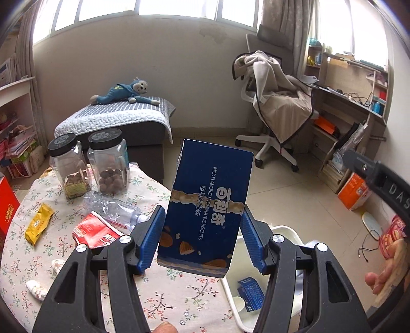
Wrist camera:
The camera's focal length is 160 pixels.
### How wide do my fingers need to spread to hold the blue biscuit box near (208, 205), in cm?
roughly 5.2 centimeters

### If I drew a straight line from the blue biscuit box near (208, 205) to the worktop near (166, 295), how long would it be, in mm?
roughly 225 millimeters

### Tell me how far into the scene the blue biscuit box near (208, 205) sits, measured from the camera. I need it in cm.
roughly 10.6 centimeters

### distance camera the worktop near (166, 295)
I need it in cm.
roughly 20.5 centimeters

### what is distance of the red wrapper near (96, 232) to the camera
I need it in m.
roughly 0.246 meters

